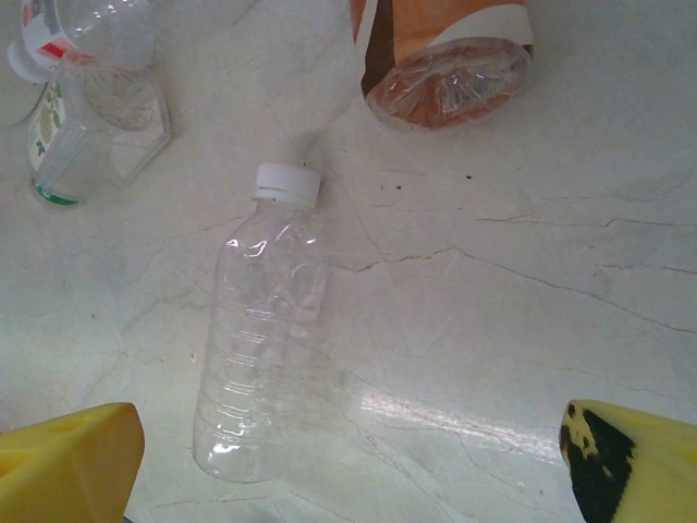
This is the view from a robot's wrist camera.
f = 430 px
more distant: the capped bottle located at (x=267, y=338) or the brown bottle located at (x=447, y=76): the capped bottle
nearest to cam (the surface at (x=515, y=202)|the surface at (x=411, y=414)): the surface at (x=515, y=202)
the surface at (x=243, y=109) camera range: 25.7 cm
the surface at (x=387, y=459) depth (from camera): 22.0 cm
distance the brown bottle located at (x=447, y=76) to the capped bottle located at (x=267, y=338): 17.2 cm
the surface at (x=383, y=491) → the surface at (x=366, y=457) length: 1.9 cm
